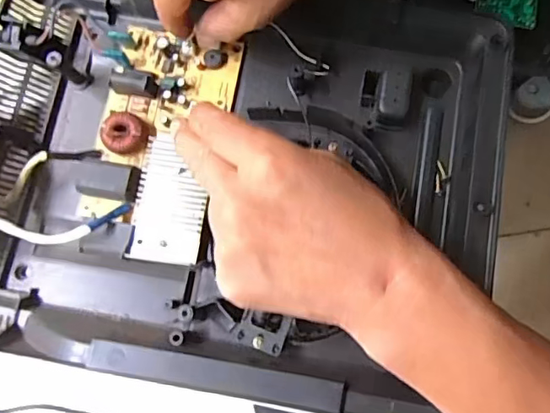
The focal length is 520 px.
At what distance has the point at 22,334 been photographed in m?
0.36

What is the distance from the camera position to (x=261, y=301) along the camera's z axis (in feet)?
0.85

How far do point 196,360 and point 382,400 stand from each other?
11.4 cm

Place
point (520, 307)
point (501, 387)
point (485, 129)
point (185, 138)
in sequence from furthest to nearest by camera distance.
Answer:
point (520, 307) → point (485, 129) → point (185, 138) → point (501, 387)

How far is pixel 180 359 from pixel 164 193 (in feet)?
0.36

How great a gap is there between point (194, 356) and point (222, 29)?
7.96 inches

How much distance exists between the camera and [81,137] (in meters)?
0.40

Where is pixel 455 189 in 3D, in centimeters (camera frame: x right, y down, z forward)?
(12.1, -1.1, 34.2)

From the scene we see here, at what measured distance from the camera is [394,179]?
0.35m

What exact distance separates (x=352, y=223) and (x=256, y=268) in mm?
49

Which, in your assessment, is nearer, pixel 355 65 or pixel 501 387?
pixel 501 387

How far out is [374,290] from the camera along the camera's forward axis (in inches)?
9.68

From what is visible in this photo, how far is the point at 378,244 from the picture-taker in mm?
242

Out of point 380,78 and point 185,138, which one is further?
point 380,78

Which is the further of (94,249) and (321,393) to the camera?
(94,249)

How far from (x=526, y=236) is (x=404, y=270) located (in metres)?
0.68

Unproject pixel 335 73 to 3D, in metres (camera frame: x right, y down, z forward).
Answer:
(0.044, -0.096, 0.370)

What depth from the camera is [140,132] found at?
14.44 inches

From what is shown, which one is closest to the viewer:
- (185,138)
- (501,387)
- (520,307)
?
(501,387)

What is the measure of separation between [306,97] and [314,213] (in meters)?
0.16

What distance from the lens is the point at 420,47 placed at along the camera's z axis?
366 millimetres

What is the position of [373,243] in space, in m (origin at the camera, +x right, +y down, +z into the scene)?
(0.046, 0.017, 0.242)

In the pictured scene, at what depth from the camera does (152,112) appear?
15.04 inches
